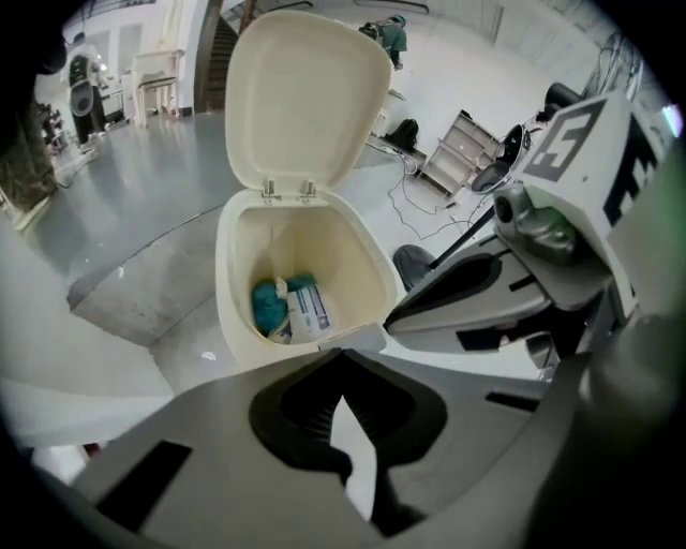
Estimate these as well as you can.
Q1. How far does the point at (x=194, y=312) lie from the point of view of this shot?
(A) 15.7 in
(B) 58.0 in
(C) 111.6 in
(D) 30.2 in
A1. A

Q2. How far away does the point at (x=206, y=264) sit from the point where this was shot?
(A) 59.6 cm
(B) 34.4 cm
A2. B

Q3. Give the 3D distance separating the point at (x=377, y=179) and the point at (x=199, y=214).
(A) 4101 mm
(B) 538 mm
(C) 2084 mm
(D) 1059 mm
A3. D

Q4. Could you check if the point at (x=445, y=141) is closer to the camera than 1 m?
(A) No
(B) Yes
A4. A

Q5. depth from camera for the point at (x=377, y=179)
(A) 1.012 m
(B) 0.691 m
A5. A

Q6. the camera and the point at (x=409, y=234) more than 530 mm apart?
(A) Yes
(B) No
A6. A

